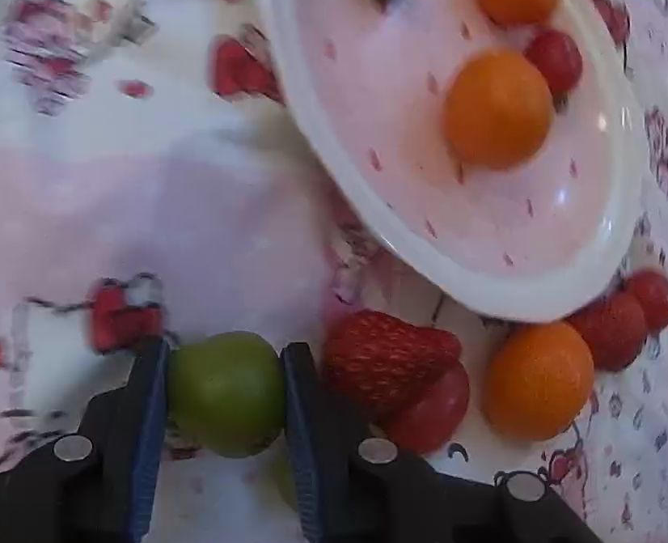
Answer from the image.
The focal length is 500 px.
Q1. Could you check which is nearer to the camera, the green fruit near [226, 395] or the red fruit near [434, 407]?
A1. the green fruit

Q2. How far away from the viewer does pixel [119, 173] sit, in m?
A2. 0.115 m

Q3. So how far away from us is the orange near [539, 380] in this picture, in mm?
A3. 155 mm

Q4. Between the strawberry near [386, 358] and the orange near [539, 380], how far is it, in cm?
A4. 6.0 cm

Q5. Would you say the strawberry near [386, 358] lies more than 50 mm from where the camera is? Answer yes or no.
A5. yes

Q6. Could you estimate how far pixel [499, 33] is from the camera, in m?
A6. 0.207 m

